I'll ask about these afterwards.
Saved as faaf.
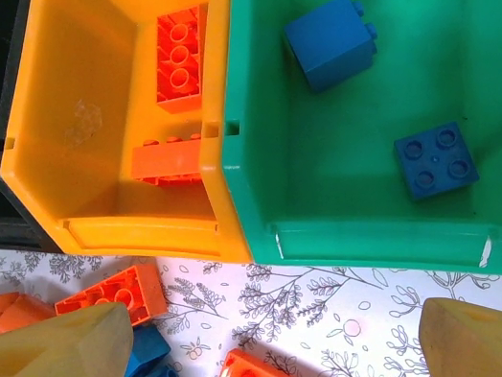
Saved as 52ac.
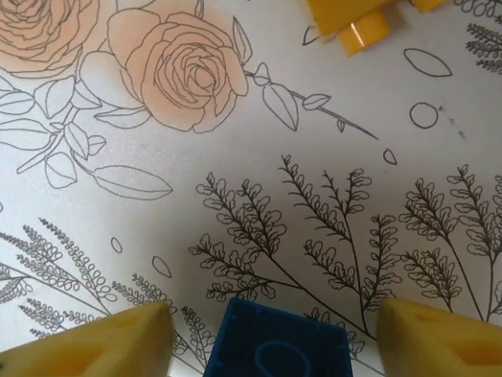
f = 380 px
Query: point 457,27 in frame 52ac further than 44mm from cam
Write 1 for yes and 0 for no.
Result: 1
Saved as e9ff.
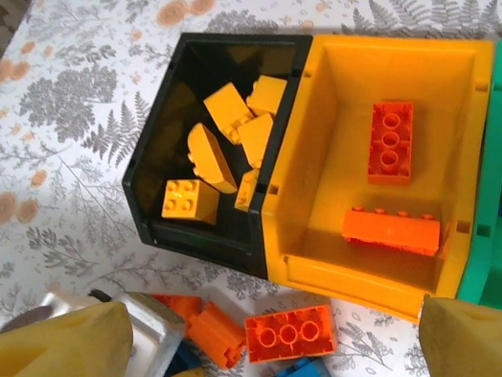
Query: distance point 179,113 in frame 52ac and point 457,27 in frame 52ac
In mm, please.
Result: About 64mm, straight-line.
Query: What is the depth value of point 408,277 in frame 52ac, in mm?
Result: 92mm, roughly.
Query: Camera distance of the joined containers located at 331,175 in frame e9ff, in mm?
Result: It's about 311mm away.
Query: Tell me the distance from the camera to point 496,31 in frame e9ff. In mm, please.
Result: Looks like 301mm.
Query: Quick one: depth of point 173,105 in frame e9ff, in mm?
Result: It's roughly 318mm from the lens.
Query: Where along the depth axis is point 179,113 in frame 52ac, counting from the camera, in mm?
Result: Depth: 89mm.
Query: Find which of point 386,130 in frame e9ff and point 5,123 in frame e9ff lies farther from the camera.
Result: Point 5,123 in frame e9ff is further away.
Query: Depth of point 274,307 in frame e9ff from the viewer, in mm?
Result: I'd estimate 301mm.
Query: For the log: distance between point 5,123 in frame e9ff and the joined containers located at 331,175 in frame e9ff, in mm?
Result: About 440mm, straight-line.
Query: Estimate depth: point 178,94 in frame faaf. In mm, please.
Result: Looks like 240mm.
